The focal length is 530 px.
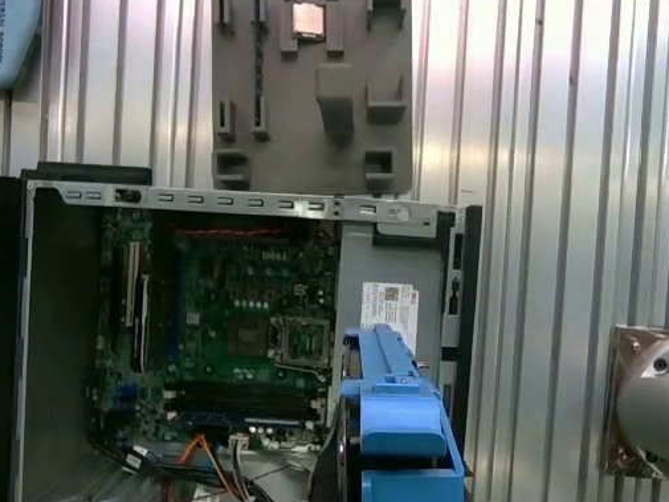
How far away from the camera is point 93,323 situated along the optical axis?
541 mm

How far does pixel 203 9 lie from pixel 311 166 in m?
0.204

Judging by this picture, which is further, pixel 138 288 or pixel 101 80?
pixel 101 80

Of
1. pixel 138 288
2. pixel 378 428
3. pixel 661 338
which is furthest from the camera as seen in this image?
pixel 661 338

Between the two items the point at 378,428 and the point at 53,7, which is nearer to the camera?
the point at 378,428

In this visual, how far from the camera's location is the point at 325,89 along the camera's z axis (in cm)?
41.4

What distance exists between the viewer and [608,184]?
54.9 centimetres

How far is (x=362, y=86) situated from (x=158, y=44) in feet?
0.730

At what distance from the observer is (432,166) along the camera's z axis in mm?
557

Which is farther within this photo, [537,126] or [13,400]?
[537,126]

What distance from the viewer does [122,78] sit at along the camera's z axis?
1.881 feet

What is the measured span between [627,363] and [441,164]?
285mm

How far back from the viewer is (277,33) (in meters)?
0.556

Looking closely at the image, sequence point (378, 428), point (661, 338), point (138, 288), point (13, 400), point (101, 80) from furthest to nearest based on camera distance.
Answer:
point (101, 80)
point (661, 338)
point (138, 288)
point (13, 400)
point (378, 428)

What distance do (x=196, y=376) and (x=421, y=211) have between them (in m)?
0.305

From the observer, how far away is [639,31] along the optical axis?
0.551m

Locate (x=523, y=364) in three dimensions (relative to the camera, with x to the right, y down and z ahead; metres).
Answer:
(0.203, 0.122, 0.550)

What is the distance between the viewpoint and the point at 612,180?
1.802 ft

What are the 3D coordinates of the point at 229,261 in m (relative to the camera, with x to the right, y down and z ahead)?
(-0.107, 0.011, 0.544)

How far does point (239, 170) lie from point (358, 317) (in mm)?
223

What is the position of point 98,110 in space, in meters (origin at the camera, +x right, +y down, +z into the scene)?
(-0.251, -0.149, 0.574)

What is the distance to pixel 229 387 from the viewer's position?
53.8cm

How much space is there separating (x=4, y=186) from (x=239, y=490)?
1.070 ft
